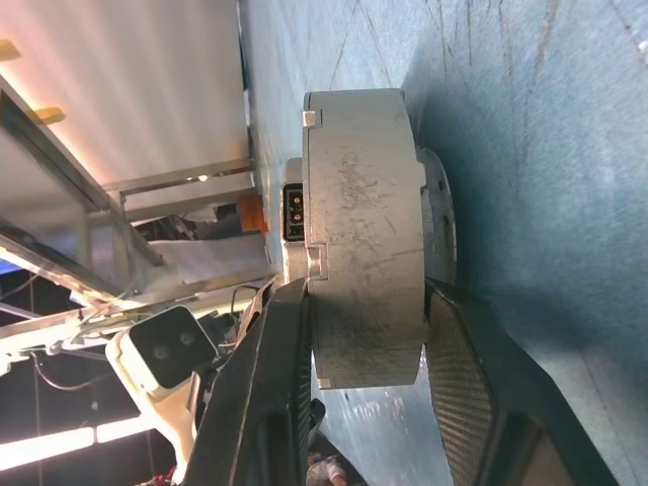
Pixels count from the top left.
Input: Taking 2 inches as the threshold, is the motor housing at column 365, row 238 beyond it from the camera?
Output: Yes
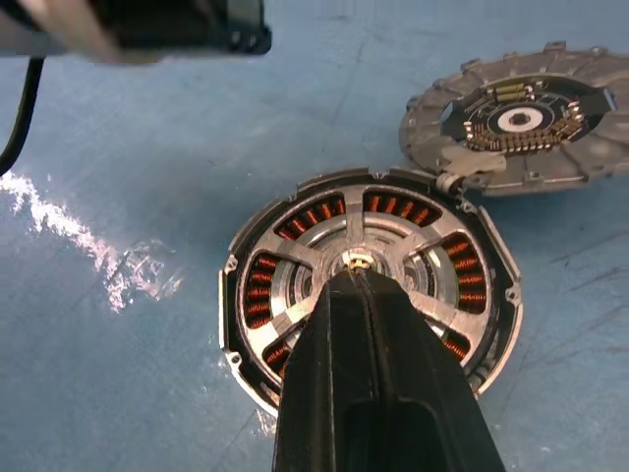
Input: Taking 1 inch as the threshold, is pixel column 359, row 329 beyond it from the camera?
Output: Yes
